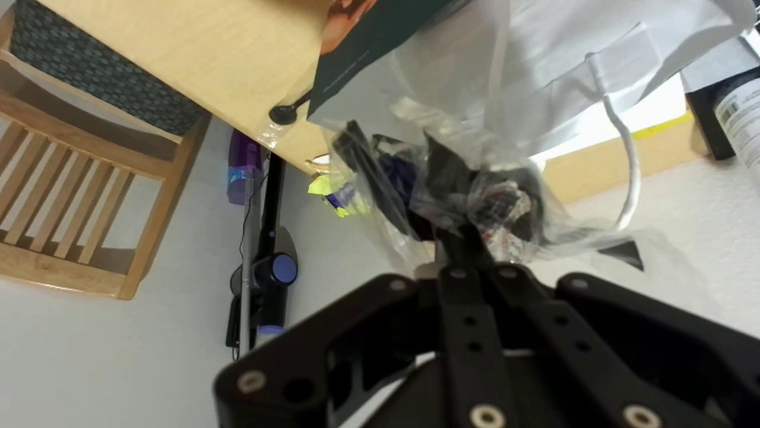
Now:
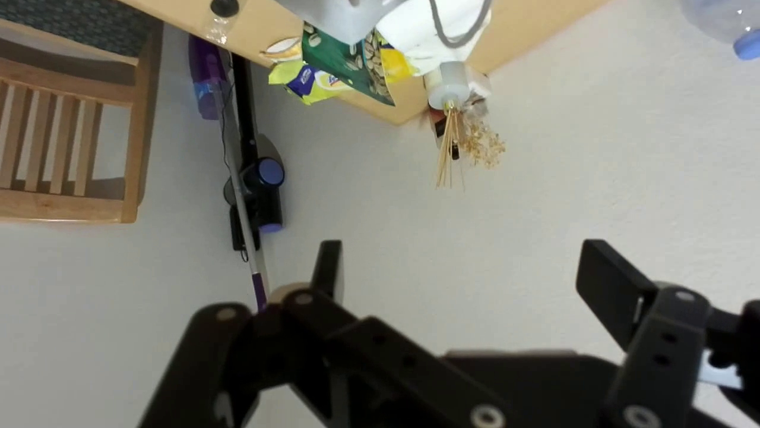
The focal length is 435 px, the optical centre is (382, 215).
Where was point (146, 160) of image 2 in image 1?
[161, 236]
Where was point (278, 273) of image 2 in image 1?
hidden
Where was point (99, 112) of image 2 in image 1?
[130, 181]
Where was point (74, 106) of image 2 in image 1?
[107, 172]
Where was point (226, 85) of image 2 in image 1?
[259, 175]
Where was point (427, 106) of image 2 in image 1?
hidden
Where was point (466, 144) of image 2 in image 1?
hidden
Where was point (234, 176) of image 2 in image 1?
[245, 266]
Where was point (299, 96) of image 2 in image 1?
[334, 207]
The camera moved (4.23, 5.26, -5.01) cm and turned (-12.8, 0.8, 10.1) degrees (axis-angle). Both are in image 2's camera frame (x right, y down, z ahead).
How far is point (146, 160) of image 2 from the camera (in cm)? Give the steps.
Match in image 1: (161, 236)
Lens distortion: small
Without the rotation = (161, 236) rotated by (12.8, -0.8, -10.1) degrees = (151, 178)
Shift in y = 178 - 160 = 18 px
Pixels from centre = 178 - 215 = -37 px
Depth = (focal length * move down - pixels from centre * move ahead) / shift = (435 * 5.26 - (-37) * (-5.01)) / 18 = (2288.1 - 185.37) / 18 = 2102.73 / 18 = 116.8 cm
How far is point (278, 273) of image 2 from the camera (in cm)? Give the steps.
Match in image 1: hidden, so can't triangulate
Depth ≈ 126.6 cm
